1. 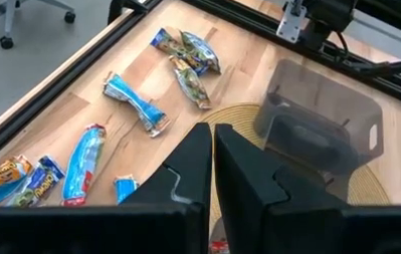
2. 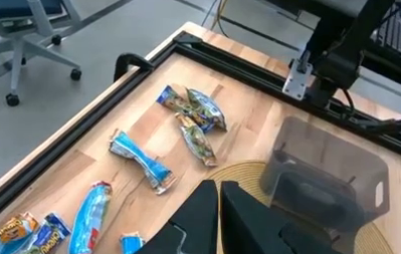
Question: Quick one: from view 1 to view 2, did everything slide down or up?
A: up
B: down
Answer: B

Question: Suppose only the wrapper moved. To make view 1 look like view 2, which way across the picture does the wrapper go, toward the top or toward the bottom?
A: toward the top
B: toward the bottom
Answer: B

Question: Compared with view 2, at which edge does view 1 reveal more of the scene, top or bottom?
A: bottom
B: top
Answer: A

